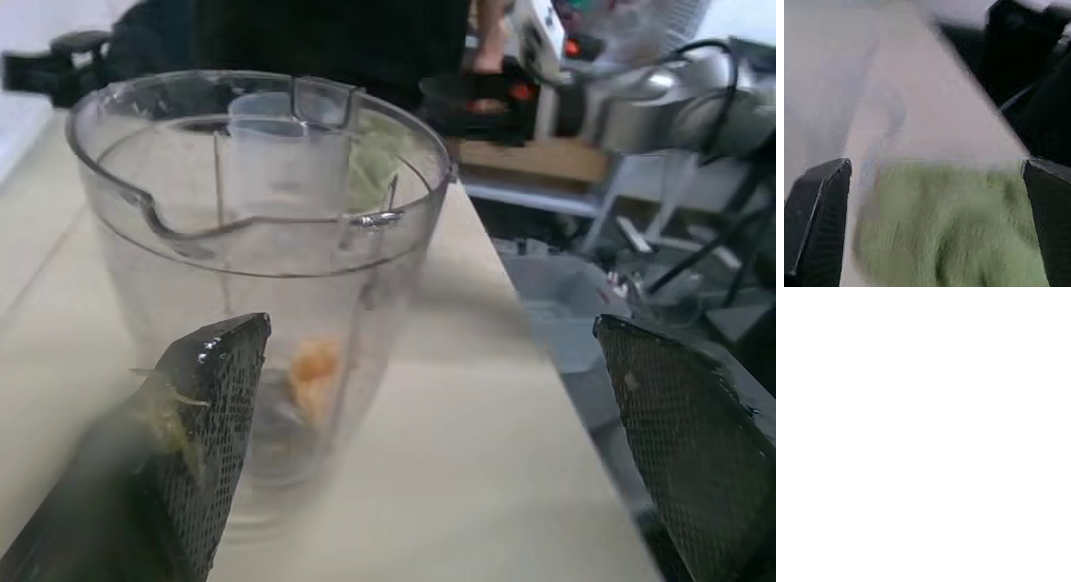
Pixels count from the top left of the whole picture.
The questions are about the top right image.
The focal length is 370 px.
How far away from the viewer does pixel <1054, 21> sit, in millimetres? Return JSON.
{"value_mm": 831}
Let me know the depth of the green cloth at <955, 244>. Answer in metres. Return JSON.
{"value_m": 0.202}
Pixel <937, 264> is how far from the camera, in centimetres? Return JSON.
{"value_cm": 19.5}
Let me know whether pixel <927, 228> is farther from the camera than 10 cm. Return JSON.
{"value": true}
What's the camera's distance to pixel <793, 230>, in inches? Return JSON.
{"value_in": 2.5}
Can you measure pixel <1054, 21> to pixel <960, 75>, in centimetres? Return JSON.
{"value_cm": 53.2}
